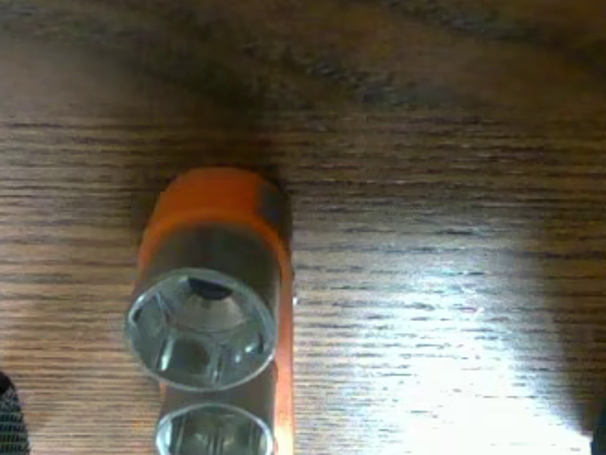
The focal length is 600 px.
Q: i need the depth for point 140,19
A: 0.066 meters
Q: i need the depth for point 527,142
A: 0.074 meters
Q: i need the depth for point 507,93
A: 0.071 meters
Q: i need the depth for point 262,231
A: 0.068 meters
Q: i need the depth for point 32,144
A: 0.074 meters
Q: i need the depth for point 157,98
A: 0.071 meters
